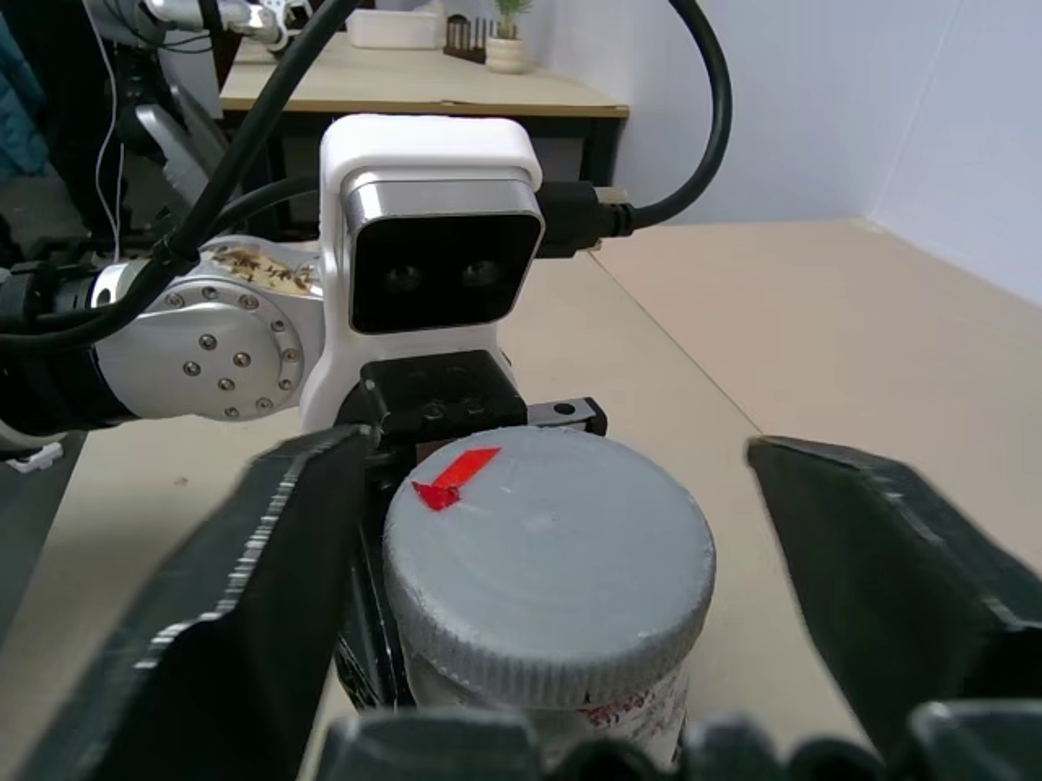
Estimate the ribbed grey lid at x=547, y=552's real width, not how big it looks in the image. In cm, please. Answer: about 4.4 cm
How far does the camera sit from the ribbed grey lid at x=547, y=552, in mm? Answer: about 88 mm
